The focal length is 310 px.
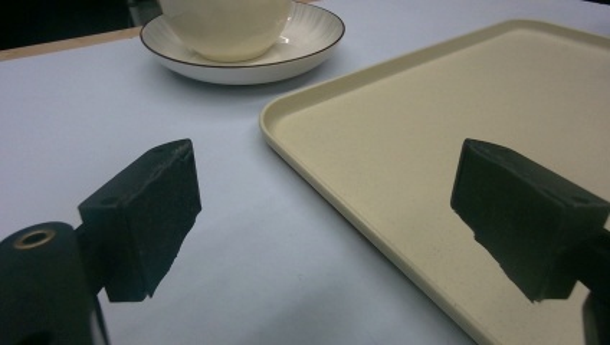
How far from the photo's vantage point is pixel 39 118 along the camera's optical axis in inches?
8.89

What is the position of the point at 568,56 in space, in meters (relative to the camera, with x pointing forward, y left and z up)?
(0.318, -0.271, 0.119)

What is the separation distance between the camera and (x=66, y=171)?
0.610 feet

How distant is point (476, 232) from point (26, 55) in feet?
1.548

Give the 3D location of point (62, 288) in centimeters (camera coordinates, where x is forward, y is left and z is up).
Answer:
(4.9, 3.8, -1.8)

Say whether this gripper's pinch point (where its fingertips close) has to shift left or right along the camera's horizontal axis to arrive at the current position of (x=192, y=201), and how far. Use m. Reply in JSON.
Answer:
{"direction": "left", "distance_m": 0.037}

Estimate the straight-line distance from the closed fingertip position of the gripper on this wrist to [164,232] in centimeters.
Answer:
5.4

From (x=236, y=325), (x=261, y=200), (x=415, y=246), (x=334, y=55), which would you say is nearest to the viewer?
(x=236, y=325)

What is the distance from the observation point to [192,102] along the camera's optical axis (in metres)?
0.246

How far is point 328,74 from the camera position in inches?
11.19

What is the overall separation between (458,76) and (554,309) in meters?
0.214

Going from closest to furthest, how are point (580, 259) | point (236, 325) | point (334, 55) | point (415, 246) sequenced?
point (580, 259) < point (236, 325) < point (415, 246) < point (334, 55)

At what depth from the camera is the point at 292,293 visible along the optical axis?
0.132 metres

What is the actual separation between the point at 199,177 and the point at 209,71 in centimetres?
8.7

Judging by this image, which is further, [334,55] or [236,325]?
[334,55]

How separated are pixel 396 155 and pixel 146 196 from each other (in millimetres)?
160

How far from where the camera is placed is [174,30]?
260 millimetres

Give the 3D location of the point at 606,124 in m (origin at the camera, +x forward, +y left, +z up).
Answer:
(0.228, -0.221, 0.036)

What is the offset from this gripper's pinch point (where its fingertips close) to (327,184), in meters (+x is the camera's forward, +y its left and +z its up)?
(0.070, -0.008, -0.011)

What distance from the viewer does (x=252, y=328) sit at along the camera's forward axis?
12.2cm

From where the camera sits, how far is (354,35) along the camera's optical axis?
0.361m

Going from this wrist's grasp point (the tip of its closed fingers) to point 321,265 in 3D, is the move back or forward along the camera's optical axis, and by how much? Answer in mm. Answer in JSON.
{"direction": "forward", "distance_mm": 34}

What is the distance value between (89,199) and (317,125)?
169mm

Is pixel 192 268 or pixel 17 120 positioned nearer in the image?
pixel 192 268

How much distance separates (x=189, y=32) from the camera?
248mm

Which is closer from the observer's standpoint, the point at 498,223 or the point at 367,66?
the point at 498,223

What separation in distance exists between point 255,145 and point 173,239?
0.430ft
